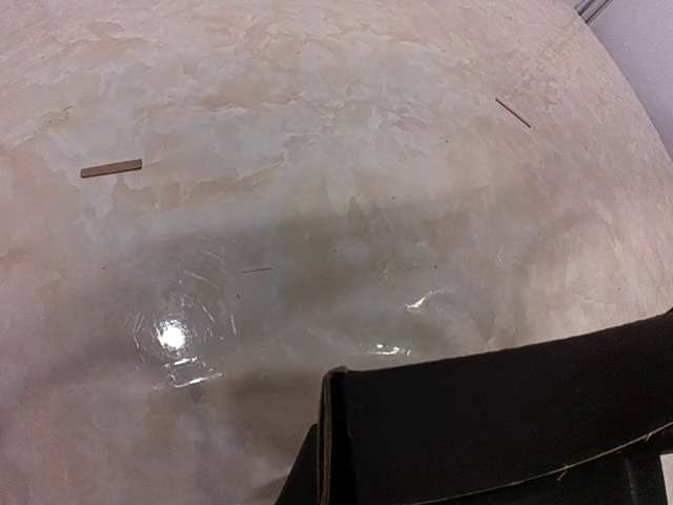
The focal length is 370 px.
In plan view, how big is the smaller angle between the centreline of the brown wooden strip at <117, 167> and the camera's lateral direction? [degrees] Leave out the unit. 16
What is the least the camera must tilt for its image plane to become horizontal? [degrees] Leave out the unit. 26
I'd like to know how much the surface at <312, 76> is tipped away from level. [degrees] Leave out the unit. 0
